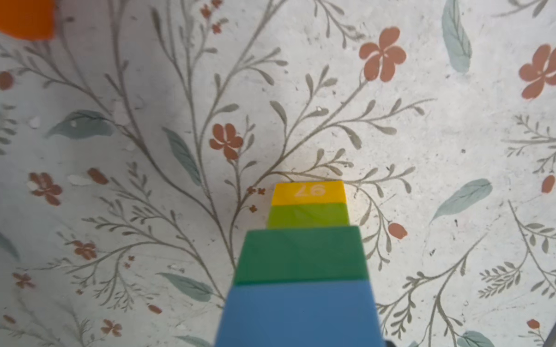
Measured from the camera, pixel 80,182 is 16.1 cm away.
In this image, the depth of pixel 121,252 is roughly 17.6 cm.
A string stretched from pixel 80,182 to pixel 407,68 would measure 15.5 cm.
